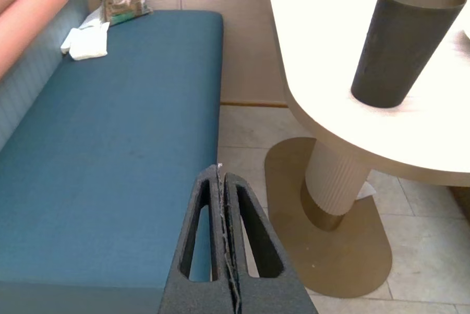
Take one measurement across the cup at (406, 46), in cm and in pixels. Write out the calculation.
True size: about 7.4 cm
Endpoints: (370, 23), (428, 61)
Apparent size = sqrt((428 - 370)^2 + (61 - 23)^2) = 69 px
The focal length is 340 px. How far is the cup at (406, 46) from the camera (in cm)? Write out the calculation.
Depth = focal length * true size / apparent size = 340 * 7.4 / 69 = 36.5 cm
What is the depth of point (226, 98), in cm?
163.3
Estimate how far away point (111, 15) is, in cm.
124.7
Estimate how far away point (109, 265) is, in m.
0.599
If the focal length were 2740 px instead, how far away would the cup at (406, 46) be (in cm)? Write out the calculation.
Depth = focal length * true size / apparent size = 2740 * 7.4 / 69 = 293.9 cm
